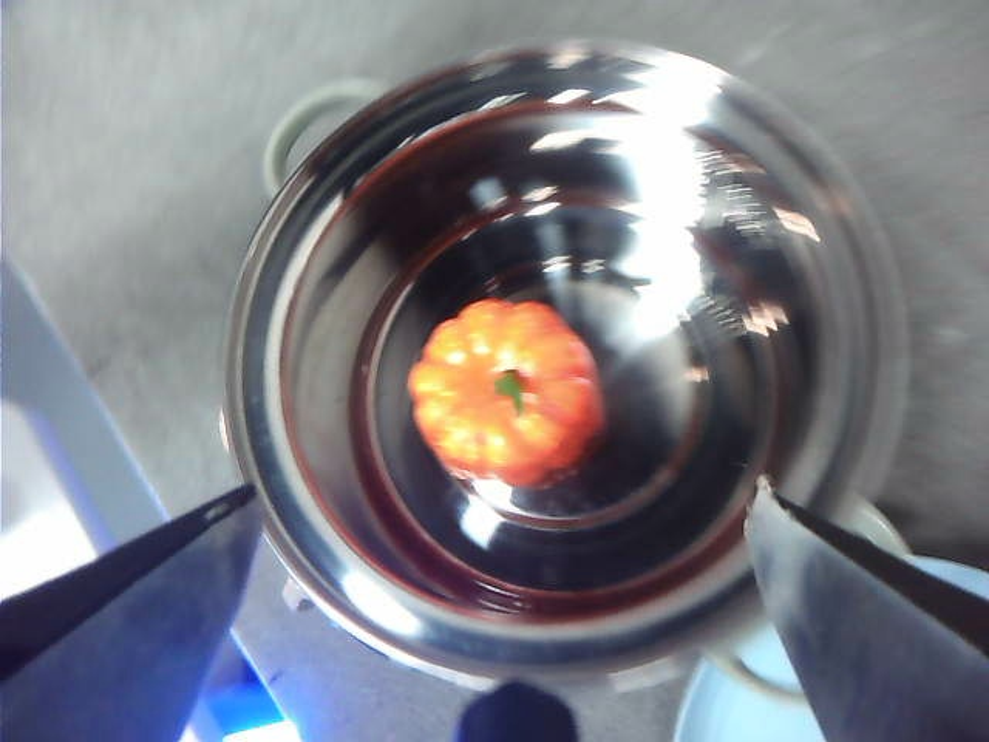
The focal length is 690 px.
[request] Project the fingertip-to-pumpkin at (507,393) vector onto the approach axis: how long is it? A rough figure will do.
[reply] Approx. 14 centimetres.
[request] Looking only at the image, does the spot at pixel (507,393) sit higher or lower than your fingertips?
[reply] Higher.
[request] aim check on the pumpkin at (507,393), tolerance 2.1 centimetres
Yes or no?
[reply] No.
